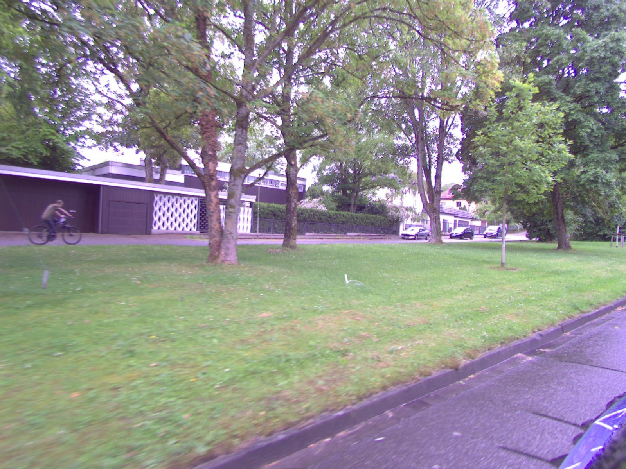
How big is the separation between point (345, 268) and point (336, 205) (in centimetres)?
3563

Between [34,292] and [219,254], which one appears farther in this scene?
[219,254]

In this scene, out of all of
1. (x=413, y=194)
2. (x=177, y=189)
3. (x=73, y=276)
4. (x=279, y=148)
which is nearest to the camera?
(x=73, y=276)

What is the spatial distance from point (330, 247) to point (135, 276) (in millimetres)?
10688

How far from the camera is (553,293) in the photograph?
331 inches

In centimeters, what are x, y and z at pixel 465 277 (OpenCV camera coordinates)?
(385, 105, 1006)

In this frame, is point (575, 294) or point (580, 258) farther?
point (580, 258)

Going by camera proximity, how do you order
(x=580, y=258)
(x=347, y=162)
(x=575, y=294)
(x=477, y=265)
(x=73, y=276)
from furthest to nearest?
1. (x=347, y=162)
2. (x=580, y=258)
3. (x=477, y=265)
4. (x=575, y=294)
5. (x=73, y=276)

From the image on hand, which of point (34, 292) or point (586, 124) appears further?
point (586, 124)

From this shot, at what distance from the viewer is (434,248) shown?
65.9 feet

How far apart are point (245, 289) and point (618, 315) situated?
23.8 ft

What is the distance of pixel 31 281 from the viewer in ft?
21.1

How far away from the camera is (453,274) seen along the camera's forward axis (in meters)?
10.6

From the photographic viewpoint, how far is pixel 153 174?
103 ft

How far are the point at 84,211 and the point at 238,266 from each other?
1967 centimetres

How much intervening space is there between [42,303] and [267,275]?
4.24m

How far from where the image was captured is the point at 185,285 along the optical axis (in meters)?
6.71

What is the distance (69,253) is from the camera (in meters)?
10.2

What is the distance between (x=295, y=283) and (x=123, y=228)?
66.3 ft

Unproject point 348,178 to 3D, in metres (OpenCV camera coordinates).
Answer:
(4.21, -6.51, 46.58)

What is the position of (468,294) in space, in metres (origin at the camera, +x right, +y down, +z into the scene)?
(3.13, 1.16, 7.99)

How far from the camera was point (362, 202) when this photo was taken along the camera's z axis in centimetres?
4802

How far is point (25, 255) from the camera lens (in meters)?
9.15
